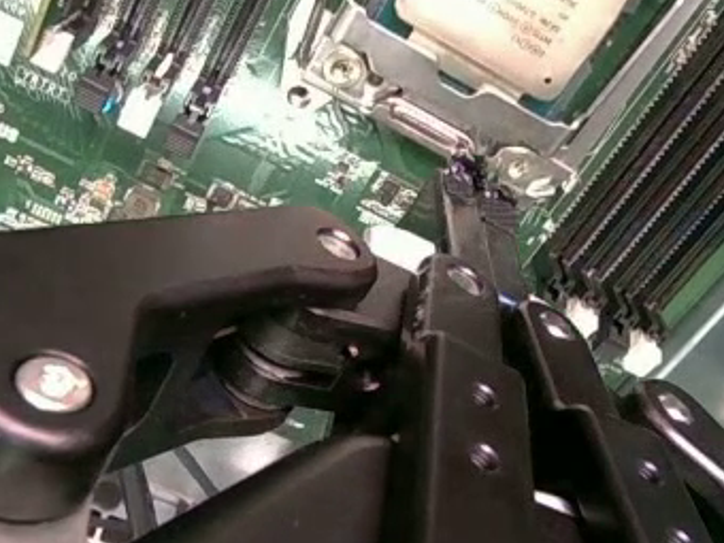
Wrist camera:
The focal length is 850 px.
### Check: the surface at (122, 77) nearer than 330 millimeters to camera?
Yes.

### How far apart are the surface at (480, 147) and the surface at (262, 141) in real space, point to point?
51 millimeters.

### From the camera's point of view, is the surface at (624, 335) or the surface at (558, 320) farther away?
The surface at (624, 335).

### the surface at (311, 365) further than 200 millimeters from cam
No.

### What's the z-distance of the surface at (262, 141) from the camera?
201 millimeters.

### What depth would a depth sensor at the camera report for the surface at (708, 258)?
212 millimeters.

